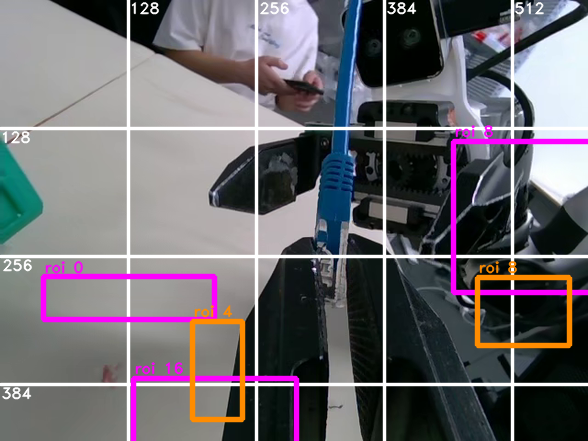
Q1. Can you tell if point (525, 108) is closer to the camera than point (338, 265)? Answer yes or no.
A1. No

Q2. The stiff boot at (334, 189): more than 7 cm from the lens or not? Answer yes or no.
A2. Yes

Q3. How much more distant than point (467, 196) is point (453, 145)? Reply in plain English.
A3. Something like 2.2 cm.

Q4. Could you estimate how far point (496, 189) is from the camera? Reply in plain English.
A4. Somewhere near 13.8 cm.

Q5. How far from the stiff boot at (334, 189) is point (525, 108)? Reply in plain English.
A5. Around 13.9 cm, point to point.

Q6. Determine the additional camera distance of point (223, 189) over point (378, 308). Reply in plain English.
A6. The gap is 5.8 cm.

